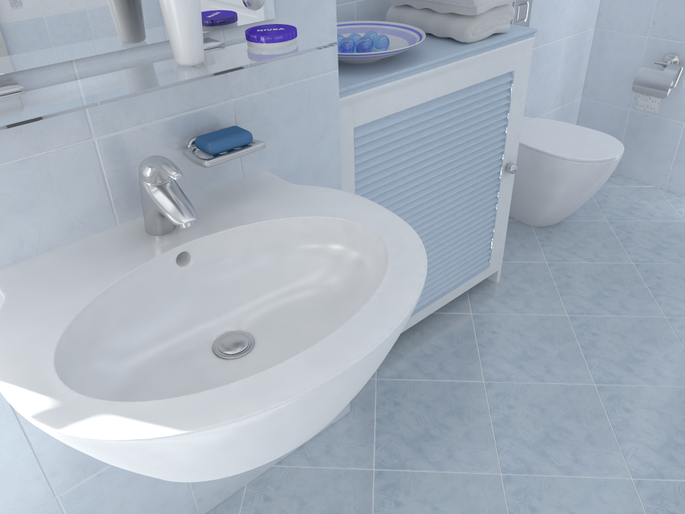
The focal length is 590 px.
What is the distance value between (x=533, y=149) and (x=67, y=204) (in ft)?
6.21

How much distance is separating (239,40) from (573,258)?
5.95ft

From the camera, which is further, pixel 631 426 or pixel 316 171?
pixel 631 426

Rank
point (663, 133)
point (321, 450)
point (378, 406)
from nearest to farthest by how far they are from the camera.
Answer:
point (321, 450)
point (378, 406)
point (663, 133)

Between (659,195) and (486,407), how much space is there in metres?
1.67

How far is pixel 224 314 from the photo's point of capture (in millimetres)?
1001

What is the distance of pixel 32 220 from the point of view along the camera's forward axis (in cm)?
91

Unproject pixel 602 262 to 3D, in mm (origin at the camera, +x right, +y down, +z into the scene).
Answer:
(1029, 23, 2348)

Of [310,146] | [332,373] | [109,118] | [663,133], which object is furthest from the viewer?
[663,133]

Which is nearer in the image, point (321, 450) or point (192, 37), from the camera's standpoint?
point (192, 37)

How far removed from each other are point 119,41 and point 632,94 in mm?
2576

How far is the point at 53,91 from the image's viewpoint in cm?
78

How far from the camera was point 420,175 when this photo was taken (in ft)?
5.50

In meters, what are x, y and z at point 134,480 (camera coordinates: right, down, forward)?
(-0.45, 0.48, 1.28)

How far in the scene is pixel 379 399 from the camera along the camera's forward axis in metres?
1.78

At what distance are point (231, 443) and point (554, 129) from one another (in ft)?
7.30

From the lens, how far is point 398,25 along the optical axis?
1.64 m

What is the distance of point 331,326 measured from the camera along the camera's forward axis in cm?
96

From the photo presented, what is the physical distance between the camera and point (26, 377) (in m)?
0.72

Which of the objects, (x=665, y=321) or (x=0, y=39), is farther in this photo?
(x=665, y=321)

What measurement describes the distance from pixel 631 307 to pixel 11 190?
1976 millimetres

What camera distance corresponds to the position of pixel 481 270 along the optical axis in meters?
2.14

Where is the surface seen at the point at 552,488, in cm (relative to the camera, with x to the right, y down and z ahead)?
(54, 59, 151)
